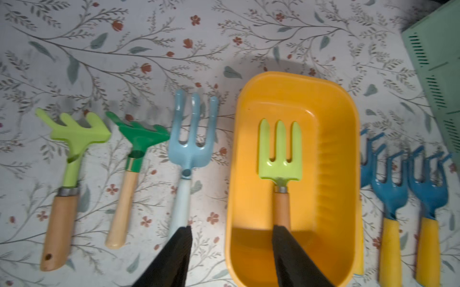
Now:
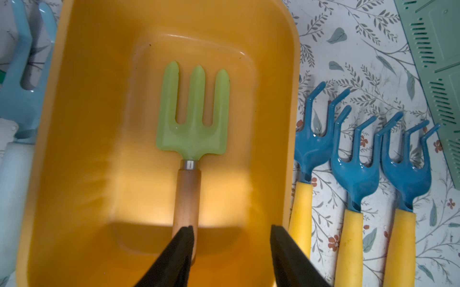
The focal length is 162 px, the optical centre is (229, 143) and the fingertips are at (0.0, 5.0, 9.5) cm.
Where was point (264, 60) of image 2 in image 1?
[326, 118]
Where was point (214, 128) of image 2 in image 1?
[294, 163]
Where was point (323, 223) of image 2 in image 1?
[368, 228]
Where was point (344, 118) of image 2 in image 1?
[380, 151]
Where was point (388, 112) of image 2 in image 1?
[412, 143]
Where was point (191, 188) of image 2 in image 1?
[286, 205]
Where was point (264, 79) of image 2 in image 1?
[325, 128]
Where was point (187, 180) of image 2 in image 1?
[283, 200]
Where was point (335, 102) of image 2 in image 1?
[372, 139]
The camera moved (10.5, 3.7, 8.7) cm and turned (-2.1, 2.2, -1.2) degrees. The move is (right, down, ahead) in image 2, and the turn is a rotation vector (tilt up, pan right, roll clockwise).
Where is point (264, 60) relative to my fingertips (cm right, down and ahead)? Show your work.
Match in image 1: (326, 118)
Lens distortion: small
Corrected for the turn = (326, 118) rotated by (2.1, -2.2, 1.2) degrees = (319, 114)
Disparity in x = 319 - 264 = 55 px
Pixels from centre = 319 - 229 = 90 px
Depth = (focal length · move right - pixels from centre · move ahead) / disparity = (162 · 10.5 - 90 · 8.7) / 55 = (1701 - 783) / 55 = 918 / 55 = 16.7 cm
Right of the camera ≈ 3.6 cm
Down from the camera ≈ -8.0 cm
Offset = (right, down, depth) - fingertips = (3.6, -8.0, 16.7) - (0.0, 5.0, 9.5) = (3.6, -13.0, 7.2) cm
Would closing now pinch that exact spot? no
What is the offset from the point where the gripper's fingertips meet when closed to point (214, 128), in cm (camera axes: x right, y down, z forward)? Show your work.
Match in image 1: (294, 163)
Lens distortion: small
Corrected for the turn = (294, 163) rotated by (2.1, -2.2, 1.2) degrees = (286, 158)
Disparity in x = 286 - 214 = 72 px
Pixels from centre = 286 - 229 = 57 px
Depth = (focal length · move right - pixels from centre · move ahead) / disparity = (162 · 10.5 - 57 · 8.7) / 72 = (1701 - 495.9) / 72 = 1205.1 / 72 = 16.7 cm
Right of the camera ≈ -1.6 cm
Down from the camera ≈ -1.4 cm
Offset = (right, down, depth) - fingertips = (-1.6, -1.4, 16.7) - (0.0, 5.0, 9.5) = (-1.6, -6.4, 7.2) cm
Would closing now pinch that exact spot? no
